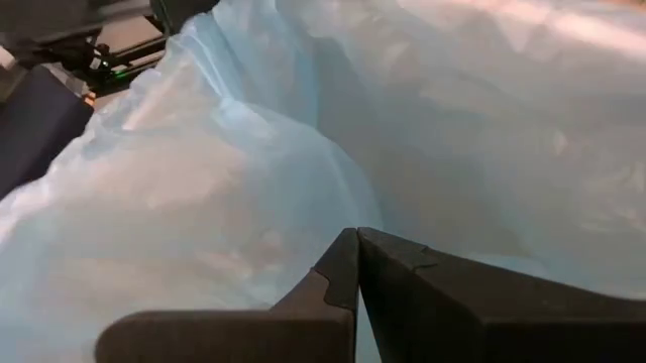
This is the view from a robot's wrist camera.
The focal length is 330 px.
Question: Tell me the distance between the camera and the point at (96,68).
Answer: 0.635m

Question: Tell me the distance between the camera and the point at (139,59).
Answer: 0.658m

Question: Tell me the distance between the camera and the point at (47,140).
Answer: 1.129m

